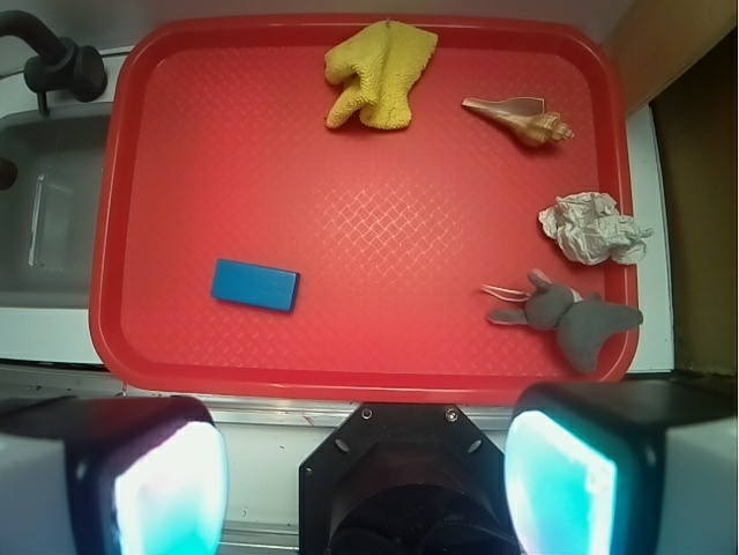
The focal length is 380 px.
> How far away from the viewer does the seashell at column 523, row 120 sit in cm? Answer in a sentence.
It's about 30.7 cm away.
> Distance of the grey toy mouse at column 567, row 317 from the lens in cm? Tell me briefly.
Around 27.2 cm.
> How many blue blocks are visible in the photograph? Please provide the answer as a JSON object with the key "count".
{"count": 1}
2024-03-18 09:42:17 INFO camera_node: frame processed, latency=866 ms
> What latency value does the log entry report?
866 ms
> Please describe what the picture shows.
The picture shows a red tray beside a grey sink, holding a yellow cloth, a spiral seashell, a crumpled piece of white paper, a grey plush toy and a blue block, with parts of a gripper visible along the lower edge.
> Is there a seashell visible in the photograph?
Yes, there is.
